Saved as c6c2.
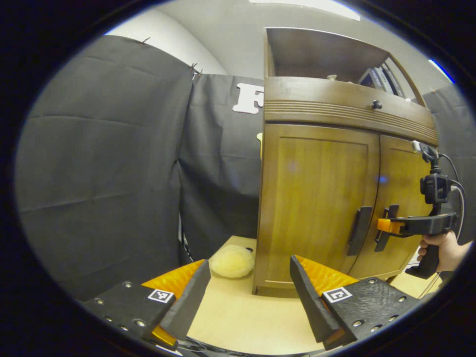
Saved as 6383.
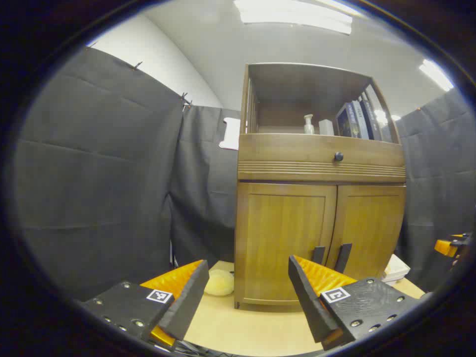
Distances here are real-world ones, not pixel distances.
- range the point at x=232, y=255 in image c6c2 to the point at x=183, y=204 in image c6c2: 57.7 centimeters.
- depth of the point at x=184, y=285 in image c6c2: 9.6 centimeters.
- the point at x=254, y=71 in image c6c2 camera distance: 206.6 centimeters.
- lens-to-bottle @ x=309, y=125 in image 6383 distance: 64.6 centimeters.
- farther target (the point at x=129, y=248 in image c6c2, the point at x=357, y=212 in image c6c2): The point at x=129, y=248 in image c6c2.
